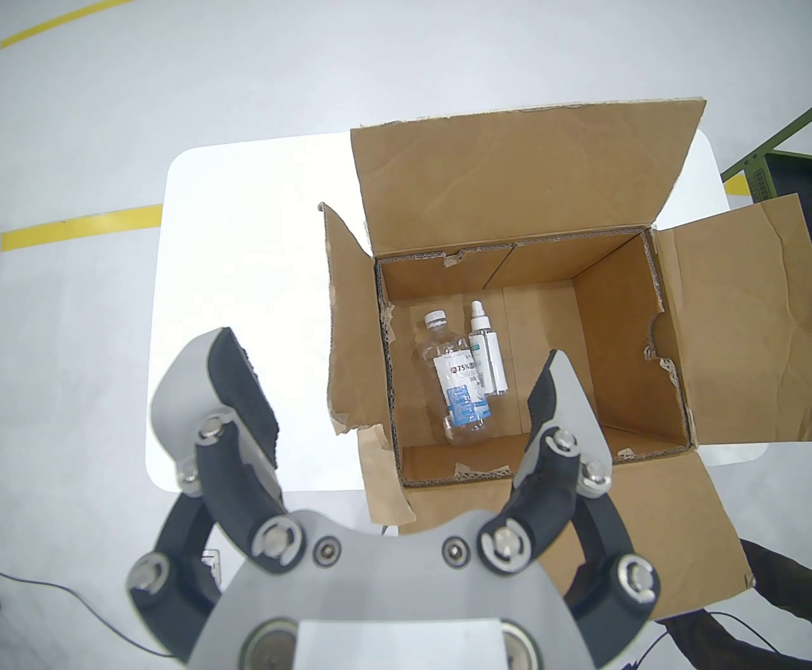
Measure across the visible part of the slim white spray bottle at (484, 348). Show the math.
Actual size ≈ 13.8 cm
Endpoints: (475, 300), (494, 395)
Apparent size = sqrt((494 - 475)^2 + (395 - 300)^2) = 97 px
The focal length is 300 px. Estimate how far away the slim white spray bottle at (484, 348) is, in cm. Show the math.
Depth = focal length * actual size / apparent size = 300 * 13.8 / 97 = 42.7 cm
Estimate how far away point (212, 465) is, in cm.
7.4
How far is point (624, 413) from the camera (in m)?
0.374
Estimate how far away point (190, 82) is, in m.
1.260
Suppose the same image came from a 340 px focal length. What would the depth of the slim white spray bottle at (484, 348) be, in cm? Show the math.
Depth = focal length * actual size / apparent size = 340 * 13.8 / 97 = 48.4 cm
